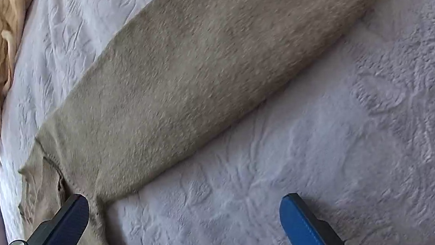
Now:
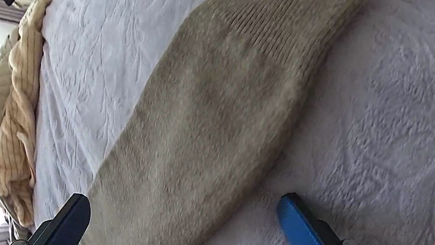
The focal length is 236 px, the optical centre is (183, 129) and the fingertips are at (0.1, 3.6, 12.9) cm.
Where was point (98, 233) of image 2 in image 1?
[89, 122]
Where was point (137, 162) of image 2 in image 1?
[183, 14]
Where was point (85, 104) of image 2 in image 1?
out of view
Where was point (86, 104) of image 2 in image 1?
out of view
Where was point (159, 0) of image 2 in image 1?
out of view
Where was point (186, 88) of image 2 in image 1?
out of view
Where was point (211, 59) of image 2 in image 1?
out of view
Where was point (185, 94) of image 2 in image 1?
out of view
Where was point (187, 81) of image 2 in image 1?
out of view
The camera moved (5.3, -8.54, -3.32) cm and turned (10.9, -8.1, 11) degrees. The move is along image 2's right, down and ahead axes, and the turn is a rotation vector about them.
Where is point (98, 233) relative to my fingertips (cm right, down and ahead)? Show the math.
In image 1: (89, 122)
Lens distortion: too large to triangulate
Estimated depth ≈ 28.2 cm
Right of the camera ≈ -11.6 cm
Down from the camera ≈ 14.0 cm
Offset = (right, down, depth) - fingertips = (-11.6, 14.0, 28.2) - (0.1, 3.6, 12.9) = (-11.7, 10.4, 15.3) cm
Between the fingers? no
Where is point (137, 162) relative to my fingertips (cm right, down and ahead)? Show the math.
In image 1: (183, 14)
Lens distortion: too large to triangulate
Estimated depth ≈ 20.4 cm
Right of the camera = (x - centre x) * depth / focal length = (137 - 183) * 20.4 / 236 = -4.0 cm
Down from the camera = (y - centre y) * depth / focal length = (162 - 129) * 20.4 / 236 = 2.9 cm
Offset = (right, down, depth) - fingertips = (-4.0, 2.9, 20.4) - (0.1, 3.6, 12.9) = (-4.1, -0.7, 7.5) cm
Between the fingers? no
